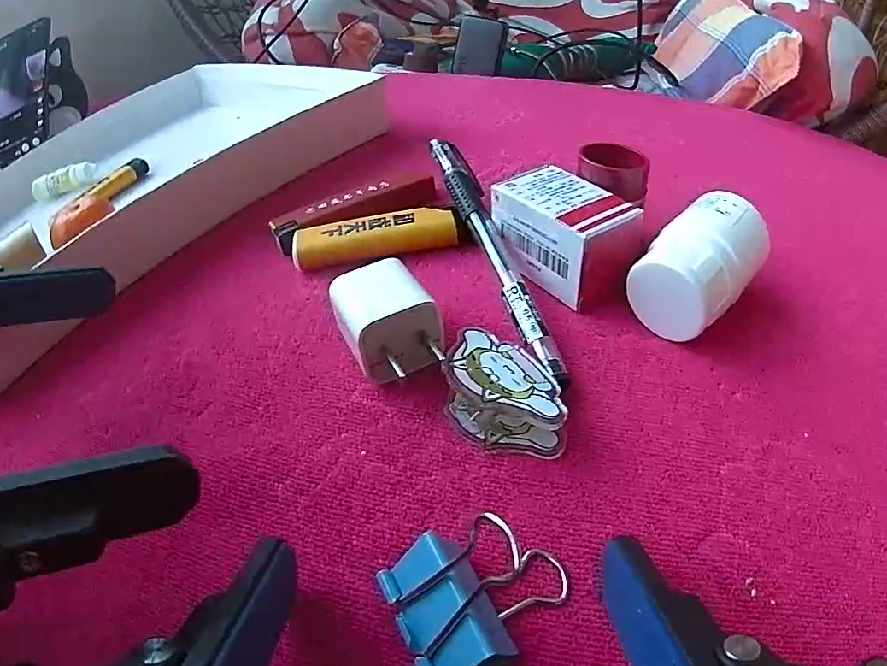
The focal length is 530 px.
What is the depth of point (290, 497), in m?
0.14
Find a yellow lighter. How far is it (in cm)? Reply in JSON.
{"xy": [373, 237], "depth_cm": 20.4}
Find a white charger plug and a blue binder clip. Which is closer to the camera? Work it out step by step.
White charger plug: pixel (387, 318), depth ≈ 14.9 cm
Blue binder clip: pixel (449, 621), depth ≈ 10.3 cm
Compare the depths: 10.3 < 14.9
Closer to the camera: blue binder clip
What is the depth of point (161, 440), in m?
0.16
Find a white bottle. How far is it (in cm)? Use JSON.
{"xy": [699, 275], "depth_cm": 14.8}
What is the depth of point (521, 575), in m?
0.12
